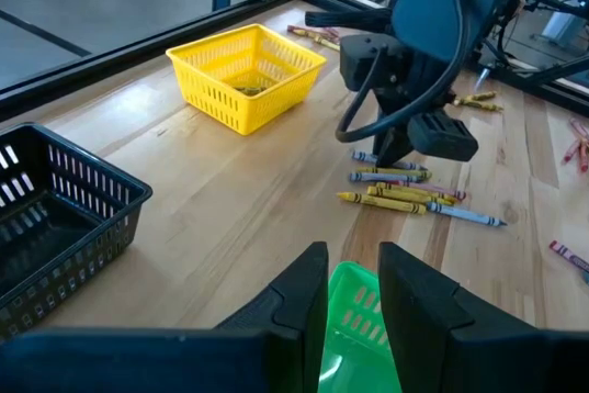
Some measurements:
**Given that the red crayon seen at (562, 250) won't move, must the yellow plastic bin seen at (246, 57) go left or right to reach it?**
right

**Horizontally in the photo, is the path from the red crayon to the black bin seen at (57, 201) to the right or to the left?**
left

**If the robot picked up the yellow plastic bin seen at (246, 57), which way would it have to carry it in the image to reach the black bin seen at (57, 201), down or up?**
down

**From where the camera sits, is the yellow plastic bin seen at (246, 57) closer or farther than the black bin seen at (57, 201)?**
farther

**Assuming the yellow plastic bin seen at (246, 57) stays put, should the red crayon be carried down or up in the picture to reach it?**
up

